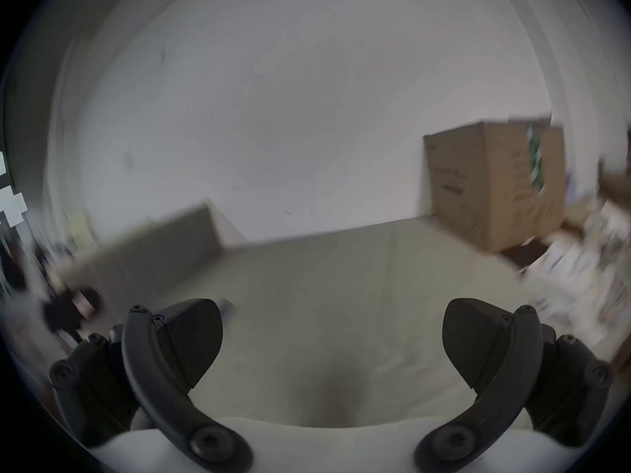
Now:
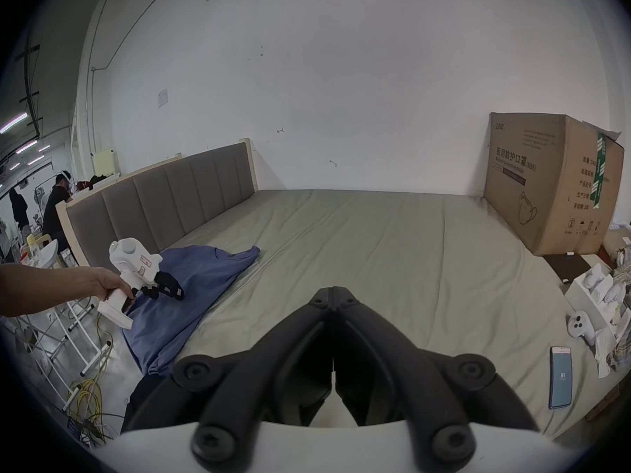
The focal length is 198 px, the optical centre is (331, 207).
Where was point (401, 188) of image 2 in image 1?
[354, 224]
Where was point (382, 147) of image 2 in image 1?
[329, 190]
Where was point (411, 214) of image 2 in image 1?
[361, 247]
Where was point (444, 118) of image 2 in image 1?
[381, 152]
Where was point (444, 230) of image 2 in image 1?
[392, 256]
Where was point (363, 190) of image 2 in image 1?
[319, 233]
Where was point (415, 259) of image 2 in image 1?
[362, 288]
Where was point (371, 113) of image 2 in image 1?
[314, 161]
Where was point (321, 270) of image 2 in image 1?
[280, 311]
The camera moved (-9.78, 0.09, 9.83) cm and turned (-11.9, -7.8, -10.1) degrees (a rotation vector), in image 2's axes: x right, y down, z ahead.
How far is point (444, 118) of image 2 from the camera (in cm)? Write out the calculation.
Same point in image 1: (381, 152)
Lens distortion: too large to triangulate
Estimated depth ≈ 88.5 cm
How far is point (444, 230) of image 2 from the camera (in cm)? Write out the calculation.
Same point in image 1: (392, 256)
Lens distortion: too large to triangulate
Estimated depth ≈ 67.2 cm
